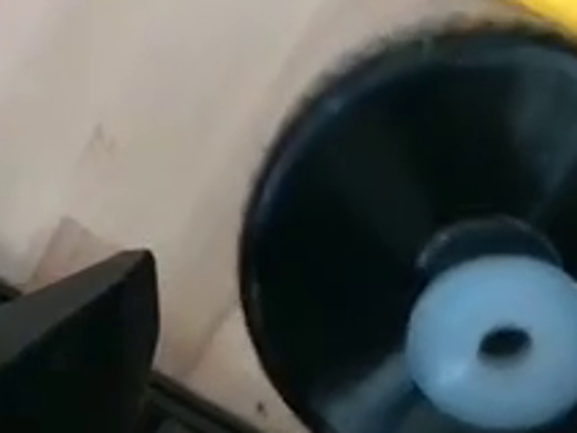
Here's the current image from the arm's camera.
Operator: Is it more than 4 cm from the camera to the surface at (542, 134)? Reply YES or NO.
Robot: YES
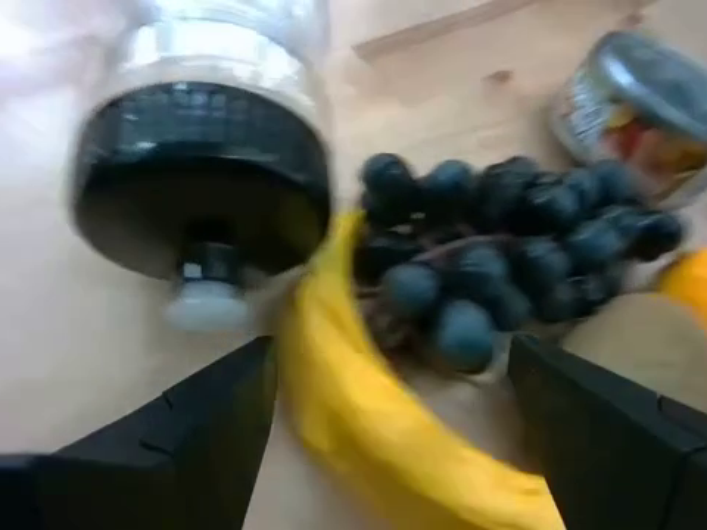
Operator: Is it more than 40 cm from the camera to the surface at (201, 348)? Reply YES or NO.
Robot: NO
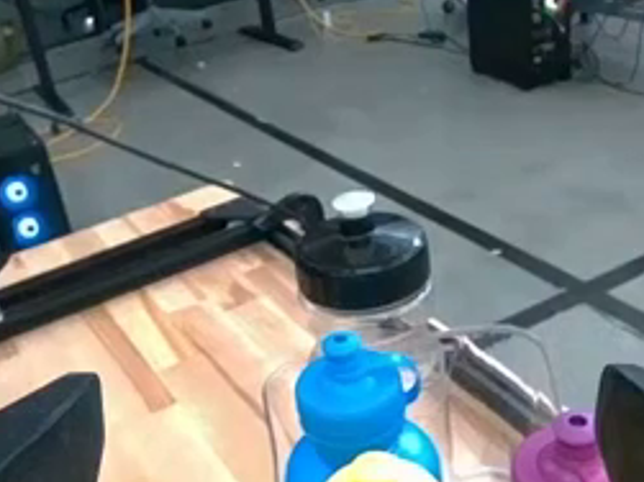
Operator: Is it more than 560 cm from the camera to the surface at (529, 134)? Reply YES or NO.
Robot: NO
